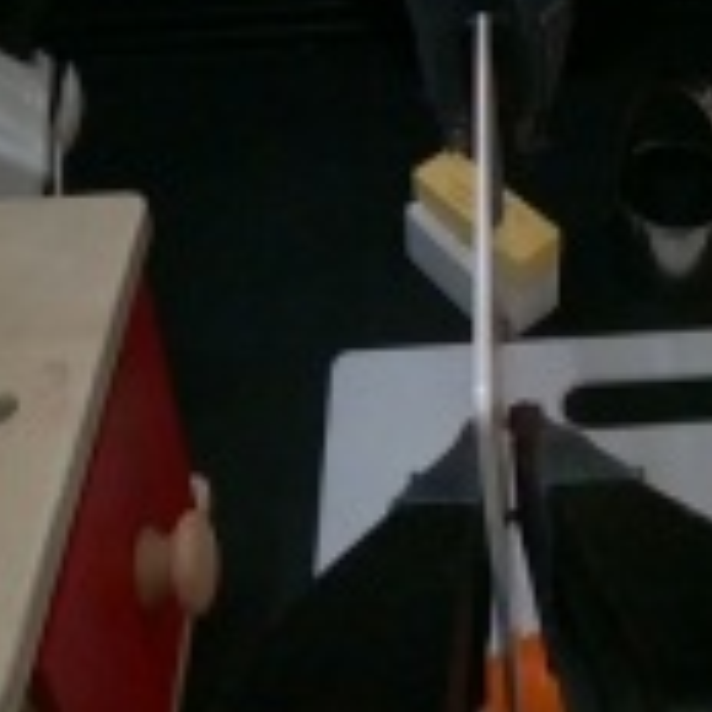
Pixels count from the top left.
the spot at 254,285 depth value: 441 millimeters
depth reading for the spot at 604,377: 382 millimeters
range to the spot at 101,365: 260 millimeters
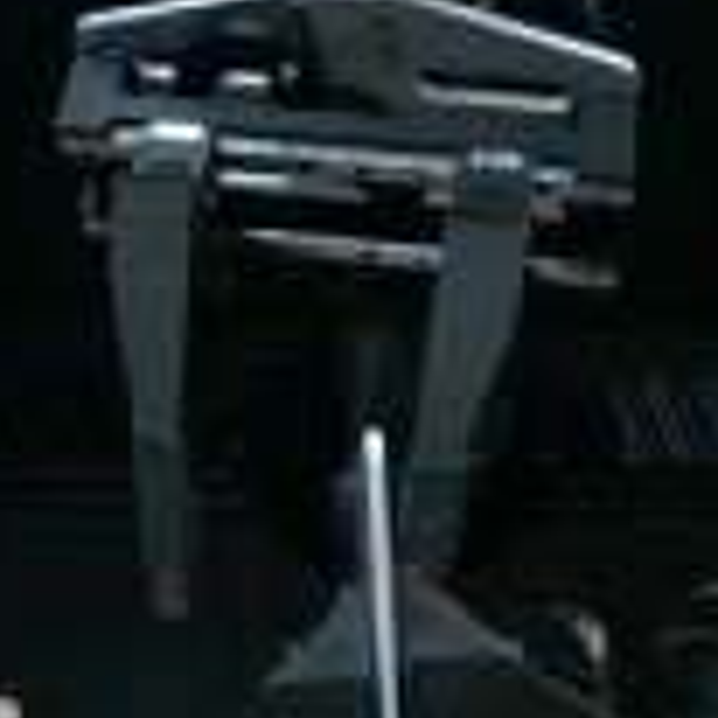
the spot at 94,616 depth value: 550 millimeters
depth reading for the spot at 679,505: 631 millimeters
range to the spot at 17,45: 734 millimeters
